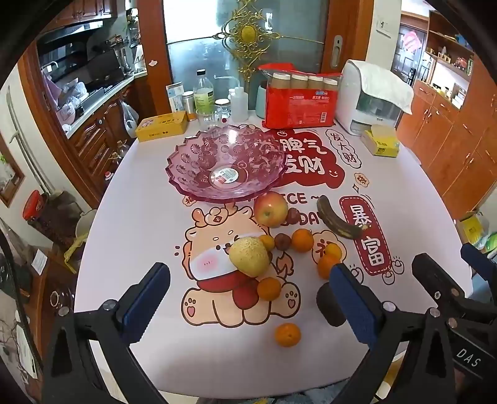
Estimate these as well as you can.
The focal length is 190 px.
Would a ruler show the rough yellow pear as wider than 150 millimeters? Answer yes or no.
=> No.
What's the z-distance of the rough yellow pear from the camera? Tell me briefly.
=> Depth: 280 millimeters.
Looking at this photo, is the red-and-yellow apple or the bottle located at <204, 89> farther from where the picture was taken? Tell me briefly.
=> The bottle, by depth.
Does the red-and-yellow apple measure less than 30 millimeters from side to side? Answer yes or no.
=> No.
